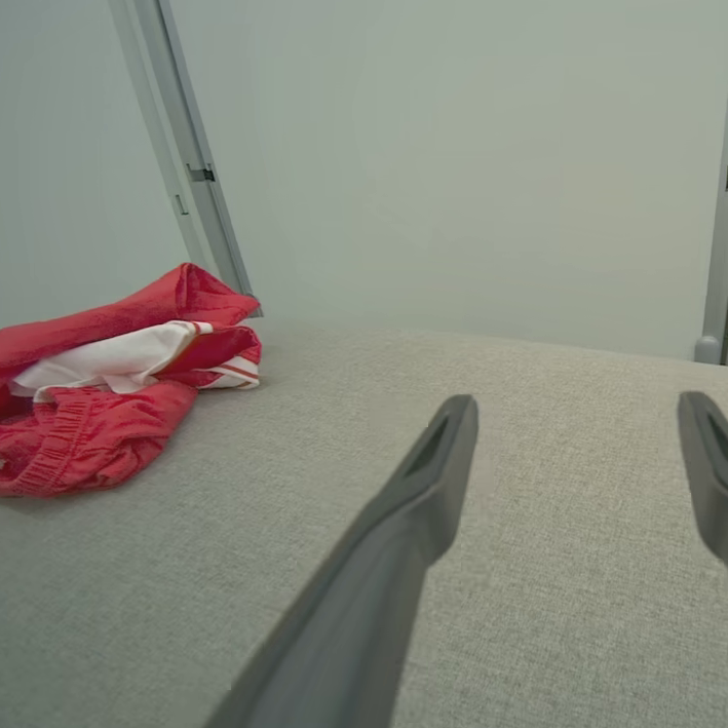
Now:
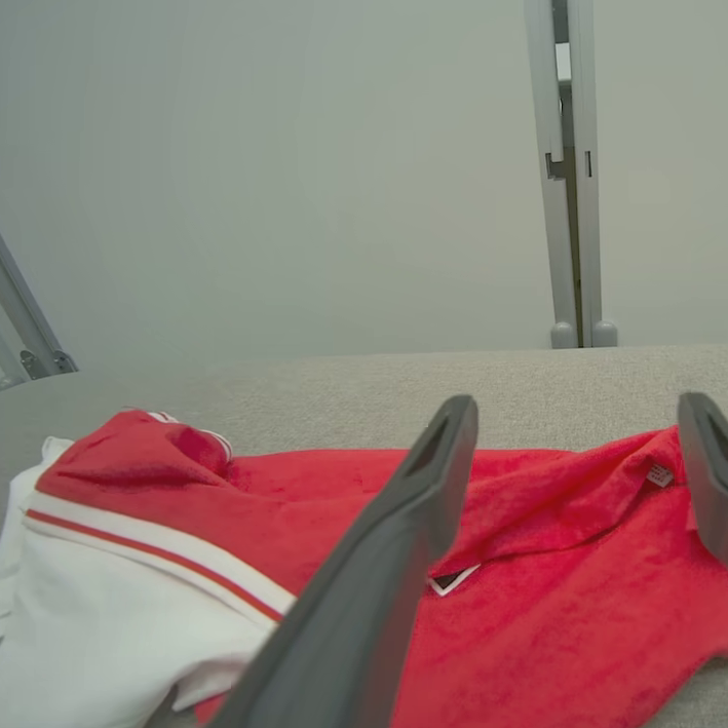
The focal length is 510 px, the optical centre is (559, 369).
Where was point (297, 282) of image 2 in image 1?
[462, 262]
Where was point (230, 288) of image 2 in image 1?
[402, 259]
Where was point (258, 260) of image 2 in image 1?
[431, 237]
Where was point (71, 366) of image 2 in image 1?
[258, 310]
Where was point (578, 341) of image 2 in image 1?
[721, 357]
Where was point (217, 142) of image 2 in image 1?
[416, 125]
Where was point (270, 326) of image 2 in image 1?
[430, 298]
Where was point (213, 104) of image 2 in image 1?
[418, 90]
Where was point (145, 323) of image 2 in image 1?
[324, 280]
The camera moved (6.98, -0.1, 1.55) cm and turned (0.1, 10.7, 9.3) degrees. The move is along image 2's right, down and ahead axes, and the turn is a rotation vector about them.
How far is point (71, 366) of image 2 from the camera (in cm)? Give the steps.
In image 1: (258, 310)
Lens distortion: too large to triangulate
Depth by eye ≈ 96.0 cm
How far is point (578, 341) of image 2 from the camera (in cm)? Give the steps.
In image 1: (721, 357)
Lens distortion: small
Corrected for the turn = (721, 357) rotated by (-0.1, -10.7, -9.3) degrees = (618, 341)
Disparity in x = 618 − 578 = 40 px
Pixels from centre = 618 − 559 = 59 px
Depth = (focal length × move right − pixels from centre × move ahead) ÷ disparity = (510 × 6.98 − 59 × 1.55) ÷ 40 = (3559.8 − 91.45) ÷ 40 = 3468.35 ÷ 40 = 86.7 cm
